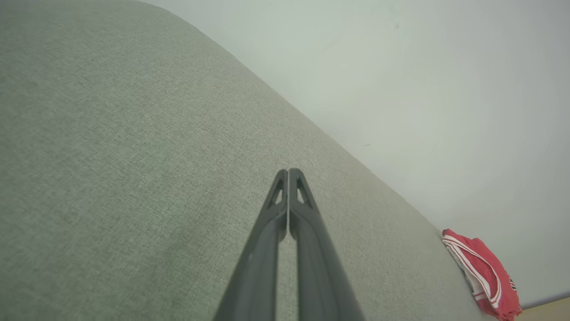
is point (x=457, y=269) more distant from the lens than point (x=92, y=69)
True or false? True.
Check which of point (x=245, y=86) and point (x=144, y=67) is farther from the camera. Point (x=245, y=86), it's more distant.
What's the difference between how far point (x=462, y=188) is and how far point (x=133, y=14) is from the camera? That's about 377 mm.
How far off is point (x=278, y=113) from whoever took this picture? The depth is 354 mm.
